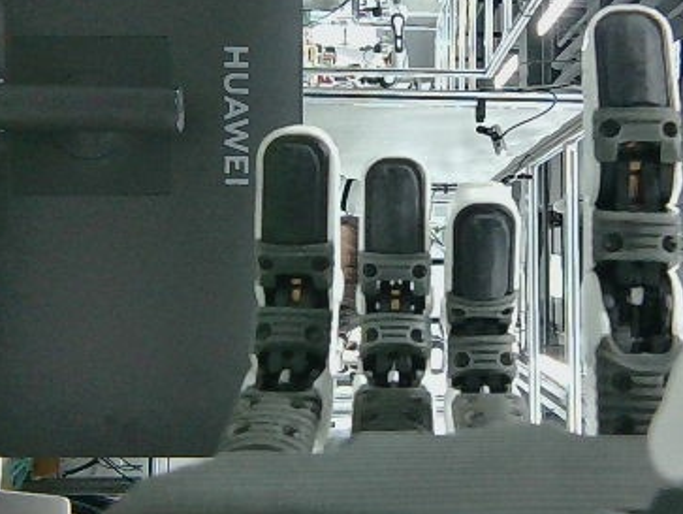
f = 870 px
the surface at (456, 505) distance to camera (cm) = 10.1
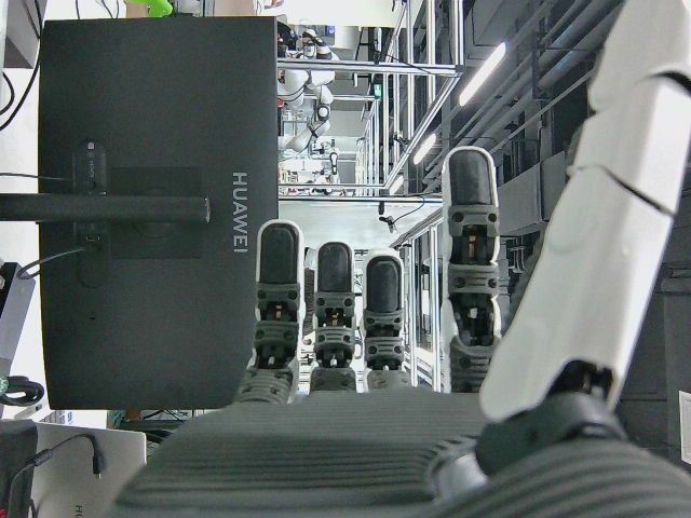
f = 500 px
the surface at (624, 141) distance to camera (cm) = 9.0
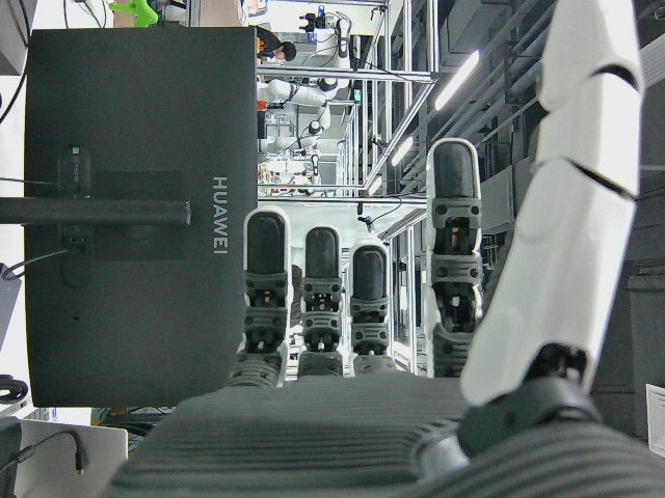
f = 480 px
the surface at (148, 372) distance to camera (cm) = 65.4
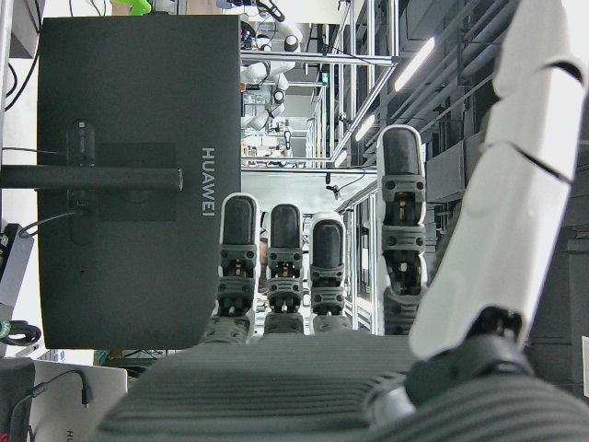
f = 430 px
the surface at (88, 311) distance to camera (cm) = 66.3
